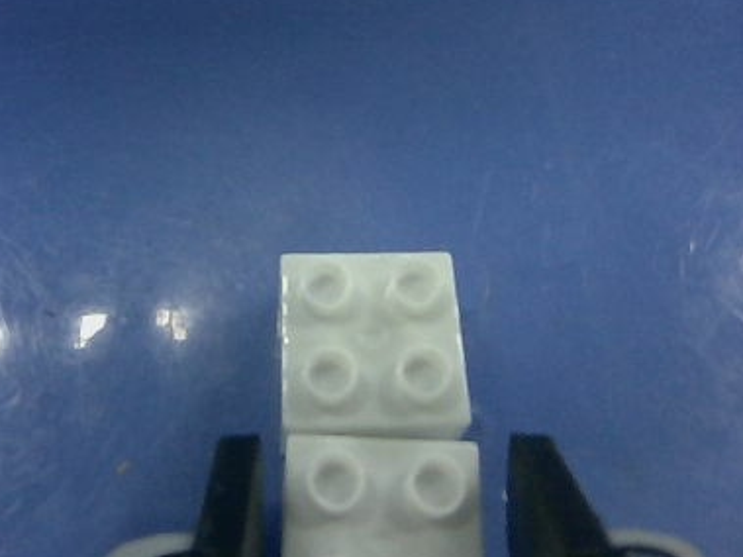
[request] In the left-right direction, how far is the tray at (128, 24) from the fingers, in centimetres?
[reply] That's 5.8 centimetres left.
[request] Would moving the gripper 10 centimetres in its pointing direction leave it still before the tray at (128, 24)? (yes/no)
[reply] No
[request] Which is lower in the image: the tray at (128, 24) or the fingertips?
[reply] In the image, the fingertips appear lower than the tray at (128, 24).
